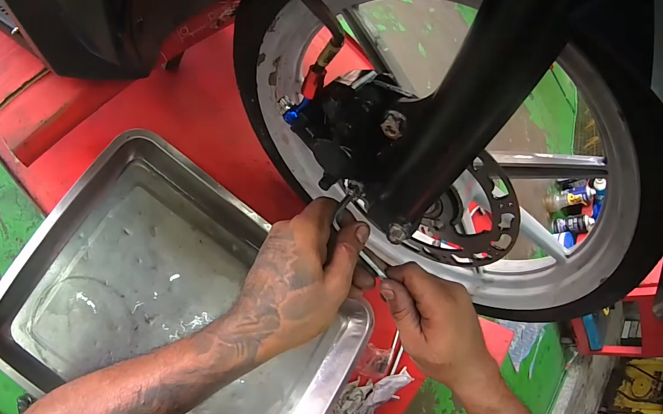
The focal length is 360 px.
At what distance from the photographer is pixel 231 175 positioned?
0.490 meters

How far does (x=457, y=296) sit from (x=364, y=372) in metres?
0.335

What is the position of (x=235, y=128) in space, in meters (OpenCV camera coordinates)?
(-0.137, -0.115, 0.493)

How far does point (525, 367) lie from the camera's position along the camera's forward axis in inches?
43.84

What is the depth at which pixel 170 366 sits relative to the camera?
199 mm

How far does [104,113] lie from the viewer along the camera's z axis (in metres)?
0.401

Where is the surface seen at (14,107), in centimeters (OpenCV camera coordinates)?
(-27.2, -9.5, 21.1)

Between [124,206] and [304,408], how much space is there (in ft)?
1.230

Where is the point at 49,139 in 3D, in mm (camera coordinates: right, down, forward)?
(-245, -65, 238)

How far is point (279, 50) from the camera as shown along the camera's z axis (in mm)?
291

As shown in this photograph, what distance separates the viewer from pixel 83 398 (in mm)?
177

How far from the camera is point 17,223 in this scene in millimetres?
422

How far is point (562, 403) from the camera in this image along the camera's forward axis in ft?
4.120

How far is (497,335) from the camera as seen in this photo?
61.5 centimetres
